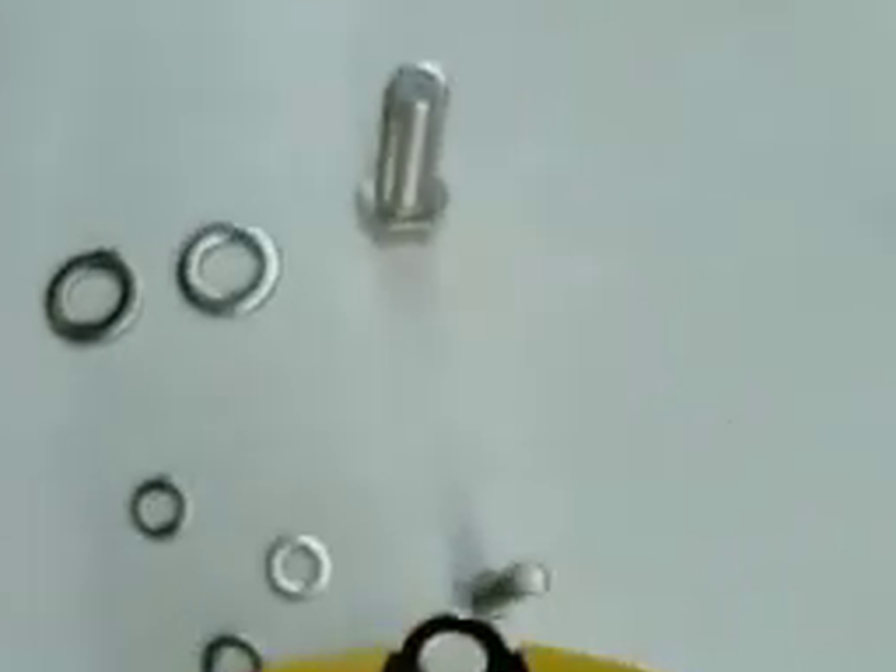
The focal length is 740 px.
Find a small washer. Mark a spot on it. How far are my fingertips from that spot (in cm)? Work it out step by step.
Where the fingertips would meet: pixel (451, 666), depth ≈ 12.5 cm
Small washer: pixel (229, 302), depth ≈ 24.0 cm
Ahead = object depth - fingertip depth = 24.0 - 12.5 = 11.5 cm
Right of the fingertips ≈ -7.0 cm
Down from the fingertips ≈ -7.0 cm
Straight-line distance = √(ahead² + right² + down²) = √(11.5² + (-7.0)² + (-7.0)²) = 15.2 cm
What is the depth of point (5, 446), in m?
0.21
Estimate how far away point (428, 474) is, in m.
0.22
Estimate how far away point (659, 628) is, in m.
0.21
